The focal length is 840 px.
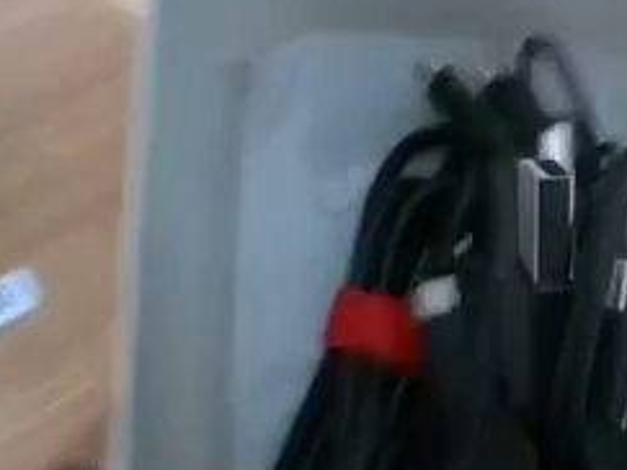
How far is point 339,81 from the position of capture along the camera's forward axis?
0.235 metres

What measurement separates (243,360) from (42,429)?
1.96 inches

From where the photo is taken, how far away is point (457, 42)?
0.779 feet

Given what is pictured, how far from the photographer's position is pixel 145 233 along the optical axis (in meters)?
0.154

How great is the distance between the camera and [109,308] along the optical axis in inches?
7.69

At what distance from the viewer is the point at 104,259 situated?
7.81 inches

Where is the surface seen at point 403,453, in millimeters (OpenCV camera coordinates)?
(22, 52, 197)

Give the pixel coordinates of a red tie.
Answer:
[375, 324]

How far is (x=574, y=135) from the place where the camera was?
0.590ft

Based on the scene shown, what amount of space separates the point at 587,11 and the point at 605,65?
2.2cm

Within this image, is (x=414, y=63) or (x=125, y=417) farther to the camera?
(x=414, y=63)

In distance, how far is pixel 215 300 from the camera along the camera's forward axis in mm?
211

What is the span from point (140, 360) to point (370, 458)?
6.8cm

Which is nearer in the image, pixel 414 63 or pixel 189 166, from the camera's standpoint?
pixel 189 166

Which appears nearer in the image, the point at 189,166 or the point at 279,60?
the point at 189,166

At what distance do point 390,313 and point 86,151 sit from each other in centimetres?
7.8

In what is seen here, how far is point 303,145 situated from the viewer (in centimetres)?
23.1

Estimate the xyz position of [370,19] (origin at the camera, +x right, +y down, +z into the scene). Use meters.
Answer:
(0.016, -0.058, 0.233)
